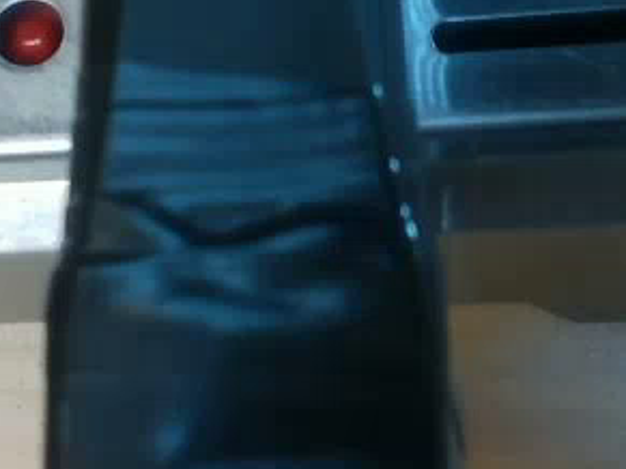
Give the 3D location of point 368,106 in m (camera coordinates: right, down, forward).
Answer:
(0.004, -0.009, 0.096)

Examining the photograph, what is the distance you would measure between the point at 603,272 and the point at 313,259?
0.412 feet

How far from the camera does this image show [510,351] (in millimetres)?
242

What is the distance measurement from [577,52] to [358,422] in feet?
0.385

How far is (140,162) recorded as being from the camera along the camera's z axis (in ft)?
0.302

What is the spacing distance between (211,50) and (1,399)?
164 mm

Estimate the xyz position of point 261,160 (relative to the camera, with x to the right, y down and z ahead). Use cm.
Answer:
(-0.4, -0.5, 9.3)

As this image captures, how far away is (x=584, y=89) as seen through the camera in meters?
0.193

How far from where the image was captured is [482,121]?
192 mm

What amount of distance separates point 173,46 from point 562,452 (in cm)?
16.2

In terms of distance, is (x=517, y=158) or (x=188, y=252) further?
(x=517, y=158)

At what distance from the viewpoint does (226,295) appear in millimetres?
90

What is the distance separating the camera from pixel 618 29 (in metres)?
0.195

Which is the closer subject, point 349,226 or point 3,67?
point 349,226

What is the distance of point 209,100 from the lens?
0.093 m

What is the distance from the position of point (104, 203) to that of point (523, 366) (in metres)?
0.161

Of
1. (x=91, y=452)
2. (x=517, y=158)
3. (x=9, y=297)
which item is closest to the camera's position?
(x=91, y=452)

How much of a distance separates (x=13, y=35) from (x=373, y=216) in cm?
12.1

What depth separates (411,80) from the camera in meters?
0.194

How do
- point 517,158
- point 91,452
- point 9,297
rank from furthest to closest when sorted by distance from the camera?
point 9,297 → point 517,158 → point 91,452

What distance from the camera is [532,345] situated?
0.242m

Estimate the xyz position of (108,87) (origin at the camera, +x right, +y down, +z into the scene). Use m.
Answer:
(-0.015, -0.011, 0.093)

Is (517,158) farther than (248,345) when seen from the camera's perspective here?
Yes
